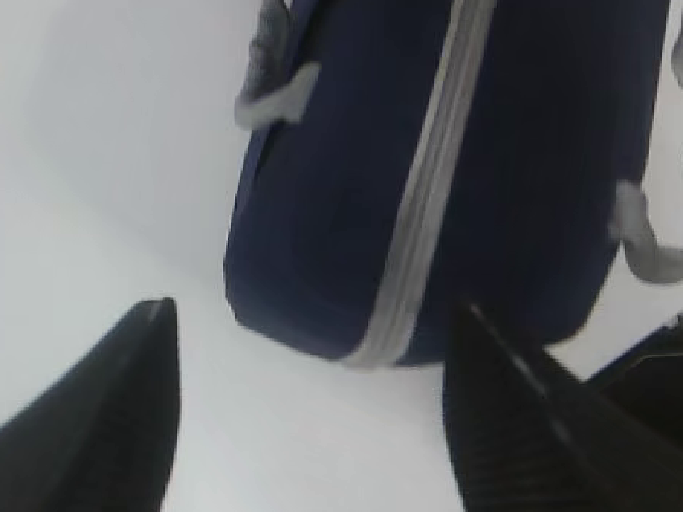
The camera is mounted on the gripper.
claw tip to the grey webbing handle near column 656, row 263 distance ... 21.9 cm
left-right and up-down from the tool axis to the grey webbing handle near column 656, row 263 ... right 13.5 cm, down 7.2 cm
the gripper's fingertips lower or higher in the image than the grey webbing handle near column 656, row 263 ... lower
